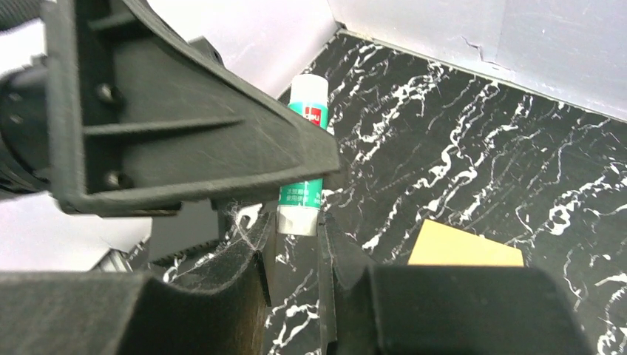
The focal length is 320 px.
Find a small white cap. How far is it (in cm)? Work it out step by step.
Pixel: (310, 85)
Edge pixels: (291, 87), (327, 91)
Size in pixels = √((327 - 291)² + (91 - 87)²) = 36 px
Actual size ≈ 1.7 cm
Distance = focal length × actual size / size in pixels = 320 × 1.7 / 36 = 15.1 cm
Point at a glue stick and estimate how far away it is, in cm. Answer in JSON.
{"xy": [301, 194], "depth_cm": 14.1}
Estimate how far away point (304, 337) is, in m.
0.468
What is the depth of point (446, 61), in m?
0.610
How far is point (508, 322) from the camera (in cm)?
3.0
